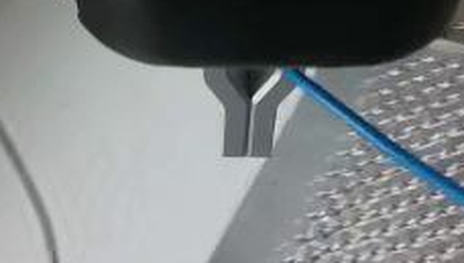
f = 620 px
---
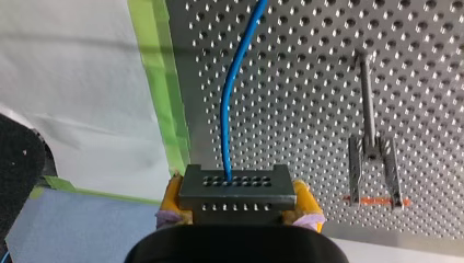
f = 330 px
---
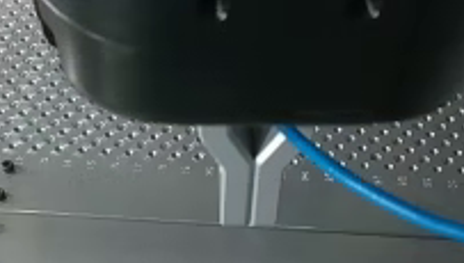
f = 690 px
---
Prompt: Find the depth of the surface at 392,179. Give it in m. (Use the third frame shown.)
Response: 0.58 m

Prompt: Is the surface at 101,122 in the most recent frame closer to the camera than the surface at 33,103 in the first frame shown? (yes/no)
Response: yes

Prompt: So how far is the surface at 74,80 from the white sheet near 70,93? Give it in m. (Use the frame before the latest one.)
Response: 0.03 m

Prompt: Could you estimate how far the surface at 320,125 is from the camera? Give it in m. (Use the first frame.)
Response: 0.51 m

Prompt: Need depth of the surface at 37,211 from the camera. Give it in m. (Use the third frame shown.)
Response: 0.54 m

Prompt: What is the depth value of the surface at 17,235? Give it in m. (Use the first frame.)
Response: 1.36 m

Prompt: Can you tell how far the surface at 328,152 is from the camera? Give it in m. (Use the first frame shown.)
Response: 0.50 m

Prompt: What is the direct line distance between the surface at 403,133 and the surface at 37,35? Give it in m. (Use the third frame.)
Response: 0.36 m

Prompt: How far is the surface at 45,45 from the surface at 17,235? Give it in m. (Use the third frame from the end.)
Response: 0.53 m

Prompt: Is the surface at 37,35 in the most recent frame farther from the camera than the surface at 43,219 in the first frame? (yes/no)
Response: no

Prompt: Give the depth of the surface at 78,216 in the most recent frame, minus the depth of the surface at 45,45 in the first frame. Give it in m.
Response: -1.08 m

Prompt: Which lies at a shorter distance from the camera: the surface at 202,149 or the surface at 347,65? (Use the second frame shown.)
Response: the surface at 347,65

